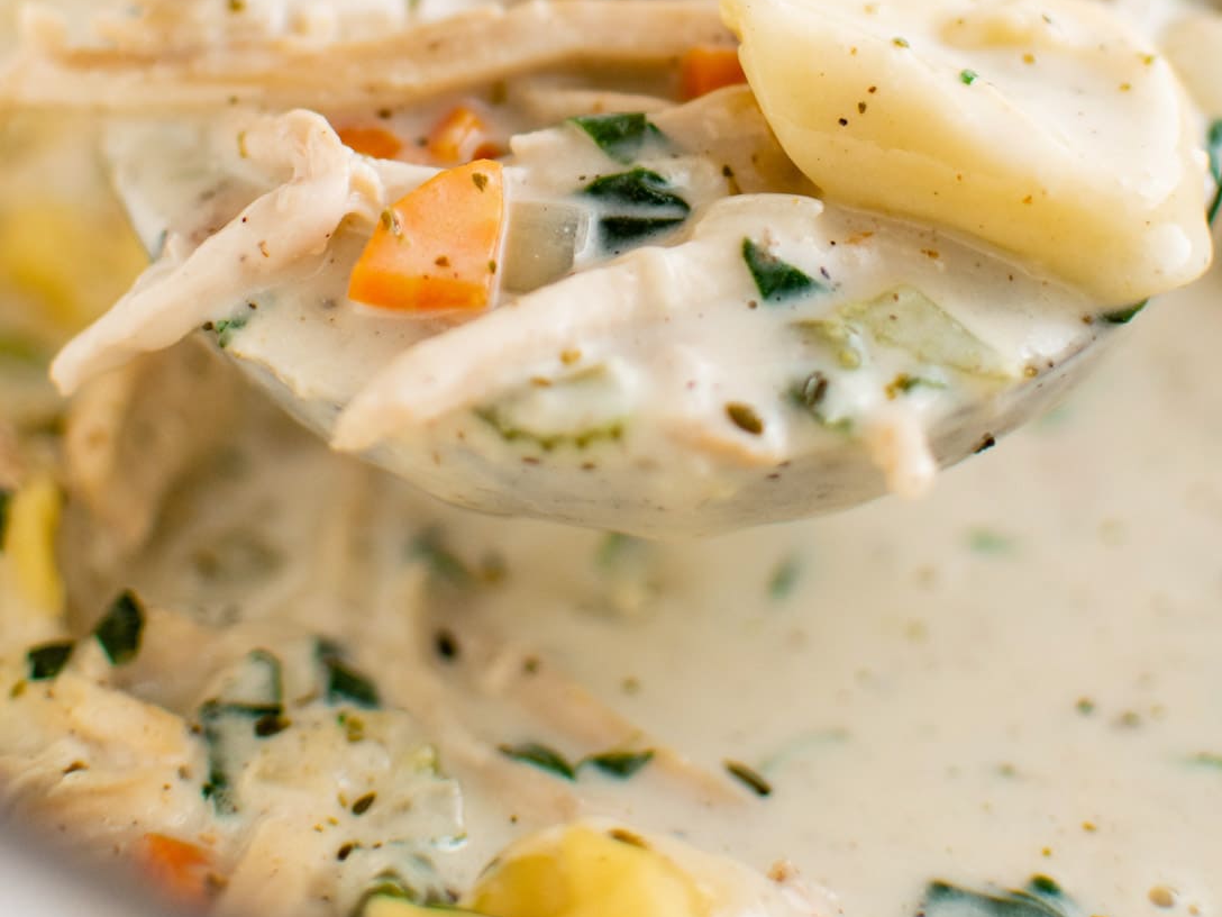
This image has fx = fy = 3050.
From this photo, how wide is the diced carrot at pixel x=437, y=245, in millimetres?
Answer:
around 10 mm
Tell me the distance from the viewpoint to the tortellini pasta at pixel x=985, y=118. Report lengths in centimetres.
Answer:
around 21.3 cm
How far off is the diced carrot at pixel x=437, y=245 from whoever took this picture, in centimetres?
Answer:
around 21.3 cm
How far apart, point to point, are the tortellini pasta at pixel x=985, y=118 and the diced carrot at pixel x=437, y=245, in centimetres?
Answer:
around 3.9 cm
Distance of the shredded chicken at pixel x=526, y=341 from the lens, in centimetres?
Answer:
around 20.4 cm
